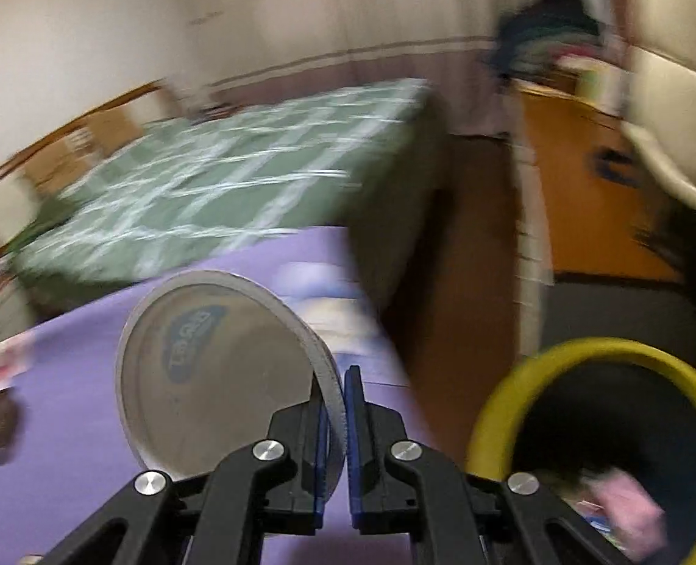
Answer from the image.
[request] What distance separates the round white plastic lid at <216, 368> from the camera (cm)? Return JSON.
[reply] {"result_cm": 13.1}
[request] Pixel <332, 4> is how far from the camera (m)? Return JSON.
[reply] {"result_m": 2.285}
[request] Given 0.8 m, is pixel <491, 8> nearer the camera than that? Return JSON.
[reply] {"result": false}
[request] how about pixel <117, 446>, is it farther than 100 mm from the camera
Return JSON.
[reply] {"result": true}
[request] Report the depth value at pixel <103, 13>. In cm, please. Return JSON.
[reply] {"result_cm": 182.9}
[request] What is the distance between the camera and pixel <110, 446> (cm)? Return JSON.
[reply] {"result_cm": 23.3}
